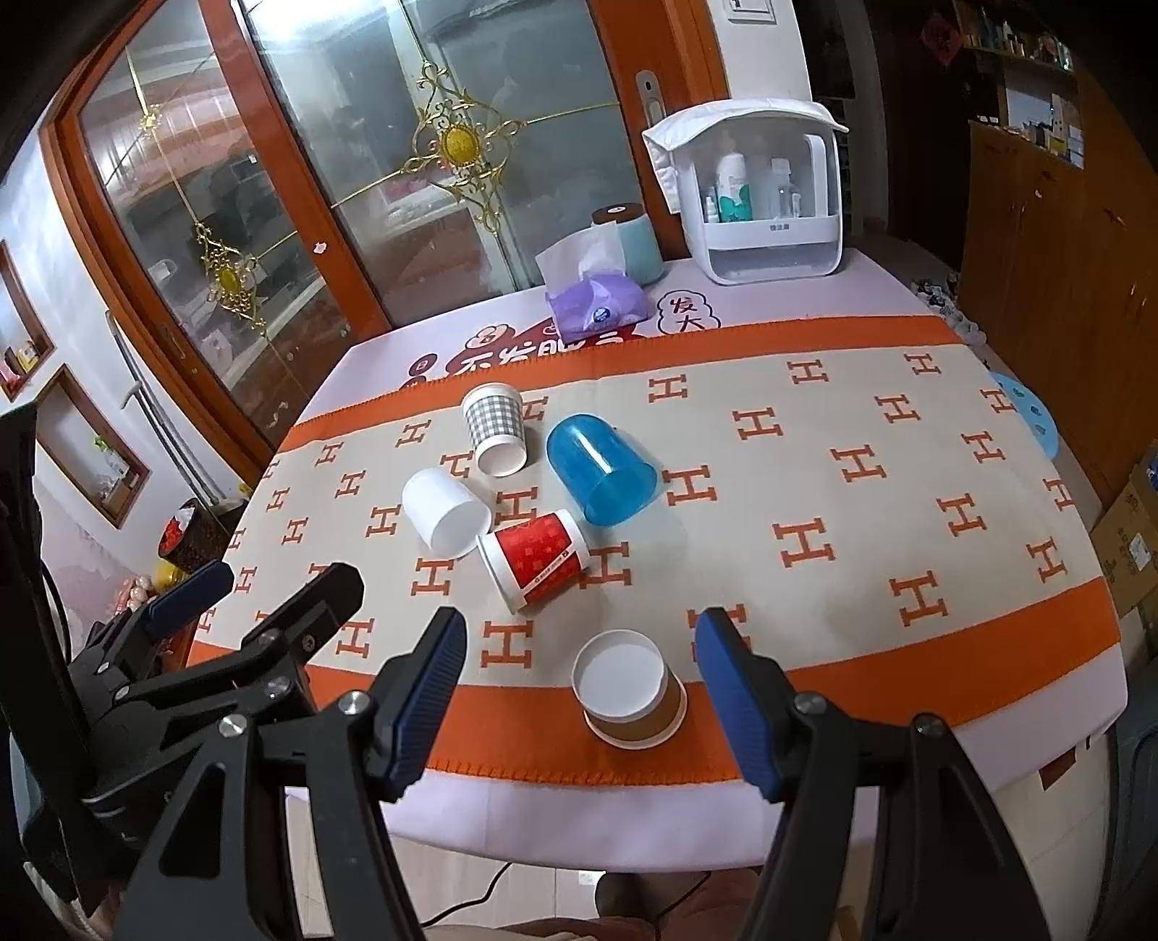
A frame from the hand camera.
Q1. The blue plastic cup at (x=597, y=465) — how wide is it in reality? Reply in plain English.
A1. To grasp the blue plastic cup at (x=597, y=465), the gripper must open about 2.6 inches.

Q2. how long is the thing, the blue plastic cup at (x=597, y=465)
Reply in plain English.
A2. The longest measurement of the blue plastic cup at (x=597, y=465) is around 4.4 inches.

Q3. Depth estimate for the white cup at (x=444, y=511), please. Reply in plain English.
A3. Looking through the camera, the white cup at (x=444, y=511) is about 15.2 inches away.

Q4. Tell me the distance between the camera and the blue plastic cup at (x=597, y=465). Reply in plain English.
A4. The distance from the camera to the blue plastic cup at (x=597, y=465) comes out to 14.5 inches.

